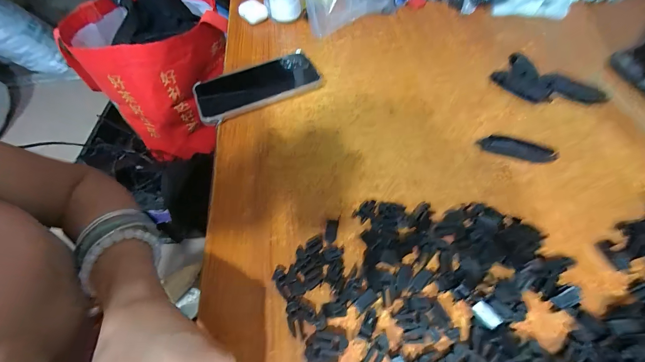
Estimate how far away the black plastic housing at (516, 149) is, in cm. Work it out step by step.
Edge pixels: (478, 140), (557, 158)
Real size parallel to the image plane ≈ 8.9 cm
Apparent size = √((557 − 478)² + (158 − 140)²) = 81 px
Focal length ≈ 280 px
Distance = focal length × real size / apparent size = 280 × 8.9 / 81 = 30.8 cm
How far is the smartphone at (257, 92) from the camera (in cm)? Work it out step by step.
Edge pixels: (197, 107), (316, 68)
Real size parallel to the image plane ≈ 17.2 cm
Apparent size = √((316 − 197)² + (107 − 68)²) = 125 px
Distance = focal length × real size / apparent size = 280 × 17.2 / 125 = 38.5 cm
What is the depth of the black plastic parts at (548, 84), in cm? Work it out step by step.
Edge pixels: (508, 57), (605, 101)
Real size parallel to the image plane ≈ 13.8 cm
Apparent size = √((605 − 508)² + (101 − 57)²) = 107 px
Distance = focal length × real size / apparent size = 280 × 13.8 / 107 = 36.1 cm
